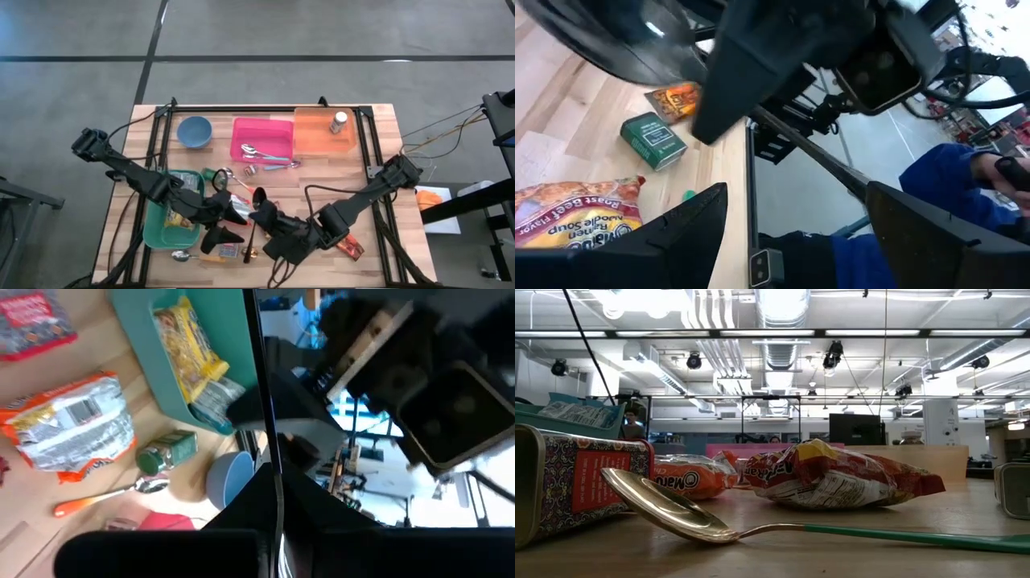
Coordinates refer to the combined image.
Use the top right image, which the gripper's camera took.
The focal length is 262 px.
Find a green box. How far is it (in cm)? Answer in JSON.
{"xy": [653, 141], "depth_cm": 38.6}
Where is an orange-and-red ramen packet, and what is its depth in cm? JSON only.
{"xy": [570, 213], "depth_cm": 26.5}
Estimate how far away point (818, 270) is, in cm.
67.0
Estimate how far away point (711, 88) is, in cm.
9.1
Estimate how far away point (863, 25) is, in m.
0.104
